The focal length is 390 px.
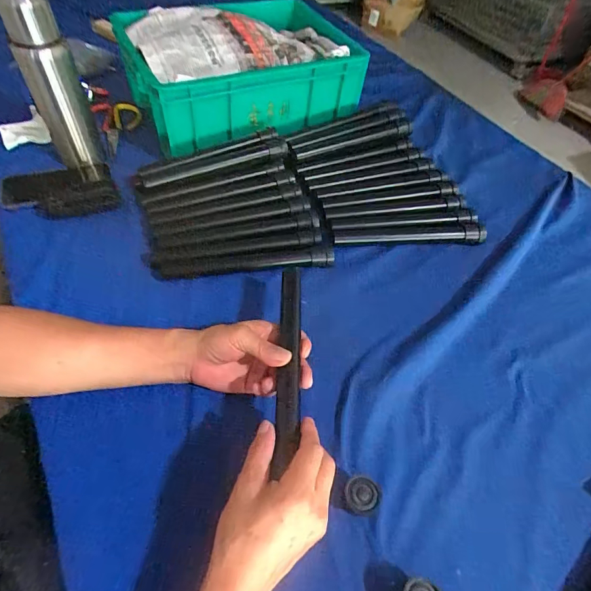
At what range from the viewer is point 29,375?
15.19 inches

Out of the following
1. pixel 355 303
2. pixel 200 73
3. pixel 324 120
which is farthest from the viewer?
pixel 324 120

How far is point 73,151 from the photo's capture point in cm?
63.6

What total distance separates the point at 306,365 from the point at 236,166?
1.250 feet

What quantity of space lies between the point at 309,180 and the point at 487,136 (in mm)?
416

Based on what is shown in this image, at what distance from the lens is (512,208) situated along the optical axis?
2.294 ft

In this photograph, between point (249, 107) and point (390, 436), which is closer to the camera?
point (390, 436)

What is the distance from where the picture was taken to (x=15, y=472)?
0.411 m

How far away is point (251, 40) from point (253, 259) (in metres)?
0.377

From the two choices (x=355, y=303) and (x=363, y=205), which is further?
(x=363, y=205)

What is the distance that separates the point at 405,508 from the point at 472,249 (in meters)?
0.396

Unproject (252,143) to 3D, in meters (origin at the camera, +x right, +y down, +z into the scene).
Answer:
(-0.072, -0.256, 0.655)

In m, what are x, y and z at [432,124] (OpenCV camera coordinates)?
(0.283, -0.353, 0.800)

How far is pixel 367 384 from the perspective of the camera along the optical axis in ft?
1.581

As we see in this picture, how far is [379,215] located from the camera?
2.056 feet

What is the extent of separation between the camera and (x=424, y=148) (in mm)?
753

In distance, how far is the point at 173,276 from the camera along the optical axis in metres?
0.558

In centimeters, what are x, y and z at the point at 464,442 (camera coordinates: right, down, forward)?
(19.2, 16.7, 44.1)

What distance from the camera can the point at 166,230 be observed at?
57.7 centimetres

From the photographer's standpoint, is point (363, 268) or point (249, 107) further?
point (249, 107)

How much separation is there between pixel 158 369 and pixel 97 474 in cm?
12.0

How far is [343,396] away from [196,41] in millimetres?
597

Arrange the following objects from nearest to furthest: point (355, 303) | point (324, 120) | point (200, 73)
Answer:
point (355, 303), point (200, 73), point (324, 120)
